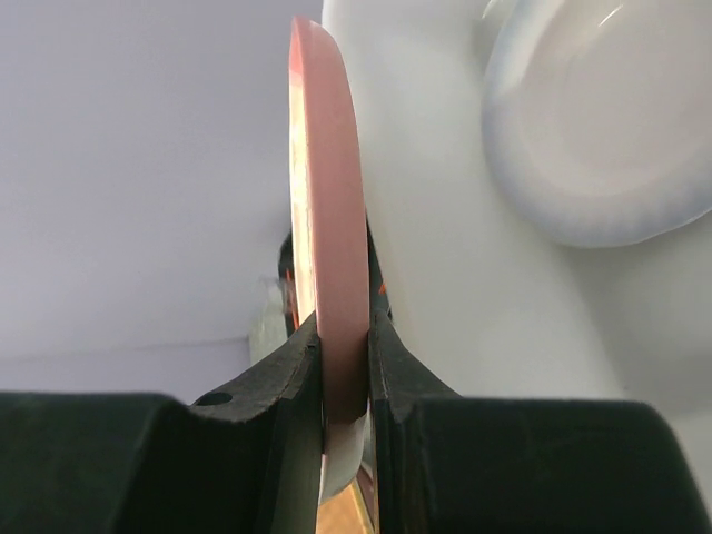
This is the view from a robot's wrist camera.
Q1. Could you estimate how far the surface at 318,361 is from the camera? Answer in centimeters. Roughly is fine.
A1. 10 cm

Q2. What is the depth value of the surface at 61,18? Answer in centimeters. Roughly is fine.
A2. 35 cm

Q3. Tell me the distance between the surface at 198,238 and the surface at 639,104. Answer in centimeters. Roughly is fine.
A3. 62 cm

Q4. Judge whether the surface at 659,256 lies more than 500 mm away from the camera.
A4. no

